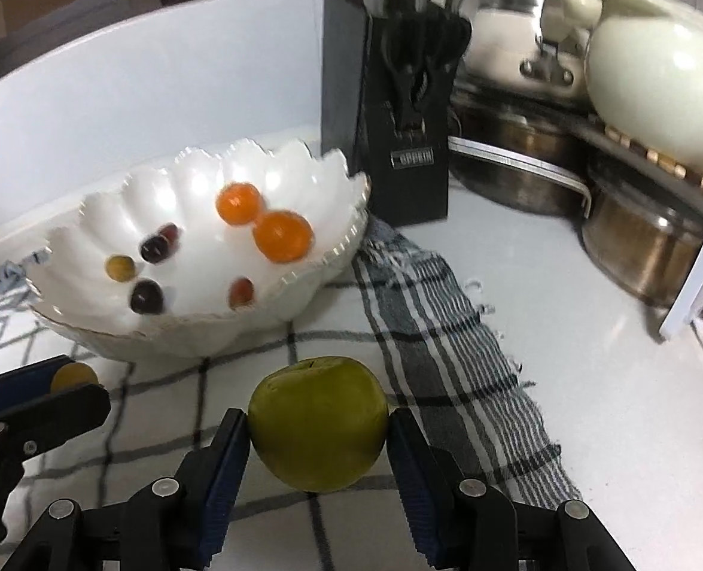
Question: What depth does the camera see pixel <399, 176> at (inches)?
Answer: I'd say 12.6 inches.

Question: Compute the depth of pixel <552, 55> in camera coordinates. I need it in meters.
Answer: Depth: 0.270 meters.

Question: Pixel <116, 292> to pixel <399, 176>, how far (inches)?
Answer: It's about 10.6 inches.

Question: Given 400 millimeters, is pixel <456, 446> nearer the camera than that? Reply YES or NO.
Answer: YES

